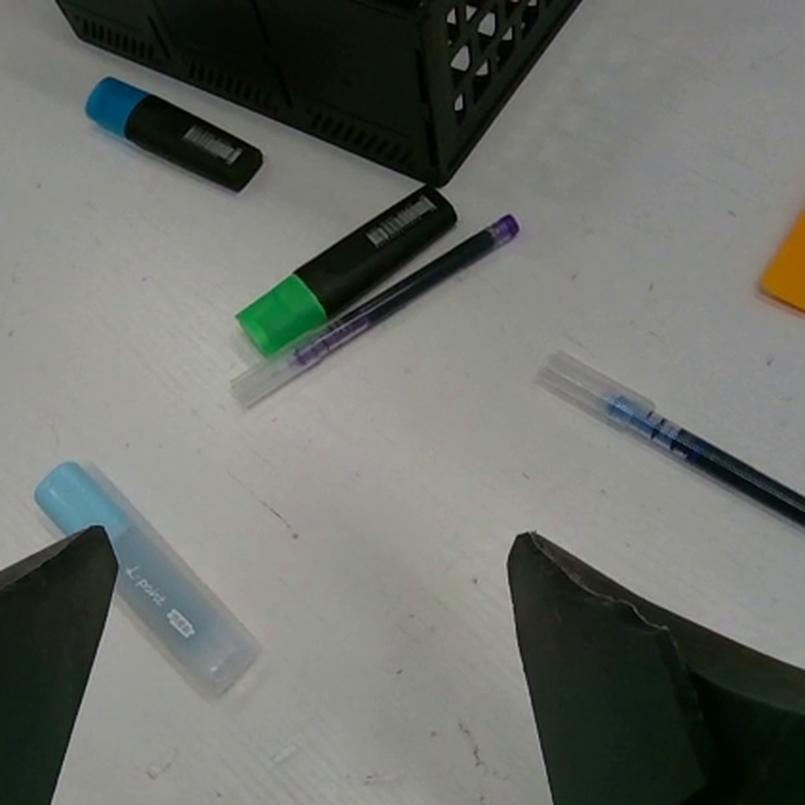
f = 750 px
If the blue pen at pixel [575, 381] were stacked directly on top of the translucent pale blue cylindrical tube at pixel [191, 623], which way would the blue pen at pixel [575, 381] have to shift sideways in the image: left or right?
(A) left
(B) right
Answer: A
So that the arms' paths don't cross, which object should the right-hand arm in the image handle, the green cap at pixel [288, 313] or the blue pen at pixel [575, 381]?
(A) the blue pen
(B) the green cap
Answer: A
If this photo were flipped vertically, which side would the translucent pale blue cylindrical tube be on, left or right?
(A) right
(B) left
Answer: B
